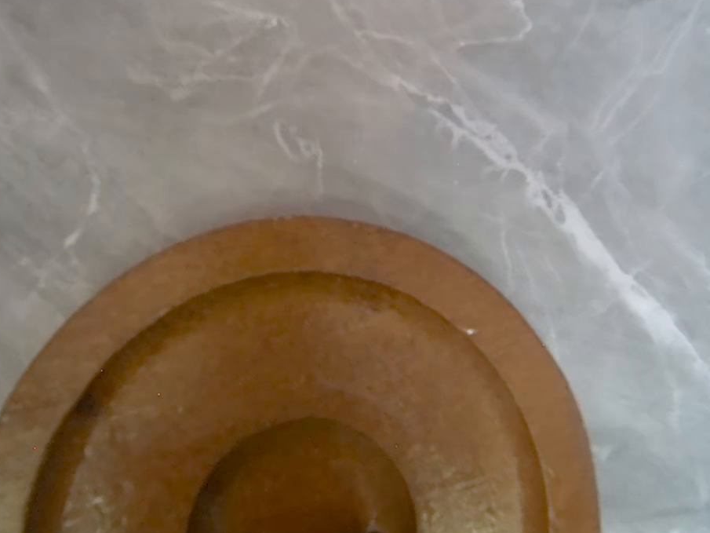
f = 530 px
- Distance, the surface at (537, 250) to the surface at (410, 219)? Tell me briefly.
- Estimated: 0.028 m.
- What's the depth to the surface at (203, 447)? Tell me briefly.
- 0.091 m, roughly.
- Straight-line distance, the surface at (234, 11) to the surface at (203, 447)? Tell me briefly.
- Around 0.076 m, point to point.
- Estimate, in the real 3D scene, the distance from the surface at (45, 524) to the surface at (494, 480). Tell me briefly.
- Straight line: 0.077 m.
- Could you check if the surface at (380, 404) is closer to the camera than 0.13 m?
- yes
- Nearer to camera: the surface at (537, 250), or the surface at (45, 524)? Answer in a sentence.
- The closer one is the surface at (45, 524).
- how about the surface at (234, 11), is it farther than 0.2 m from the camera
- no
